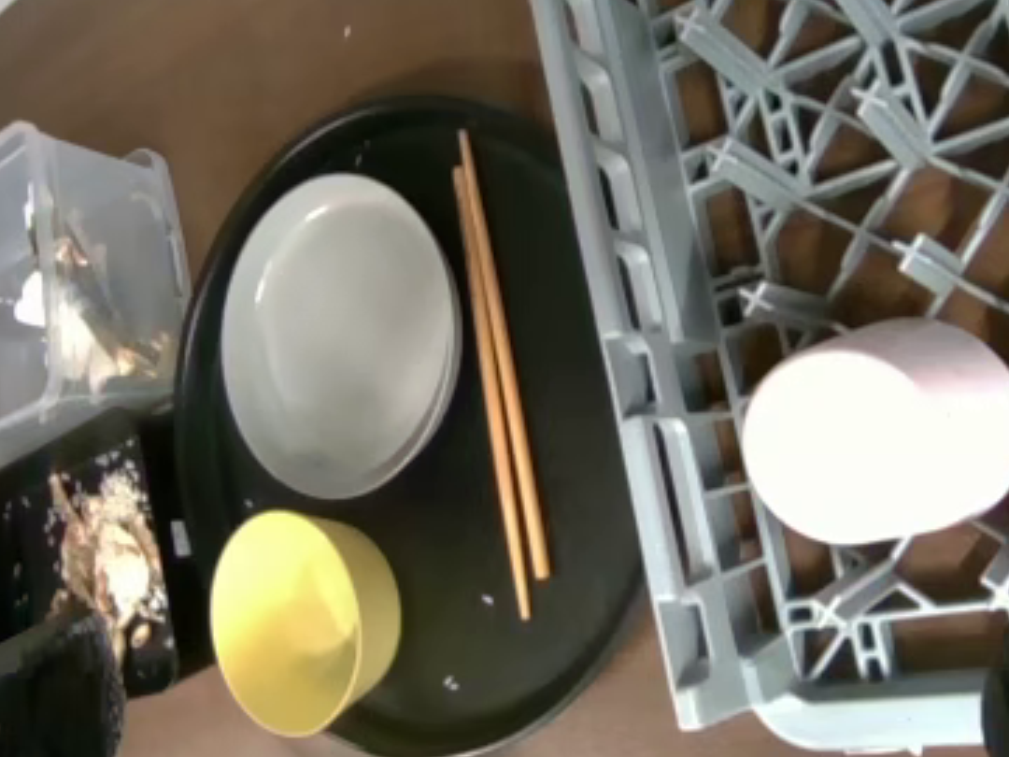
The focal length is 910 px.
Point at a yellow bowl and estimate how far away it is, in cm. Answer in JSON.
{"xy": [304, 578], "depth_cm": 52.9}
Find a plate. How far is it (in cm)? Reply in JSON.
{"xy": [489, 671], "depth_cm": 47.4}
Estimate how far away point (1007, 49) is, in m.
0.351
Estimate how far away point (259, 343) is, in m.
0.576
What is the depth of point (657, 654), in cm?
42.7
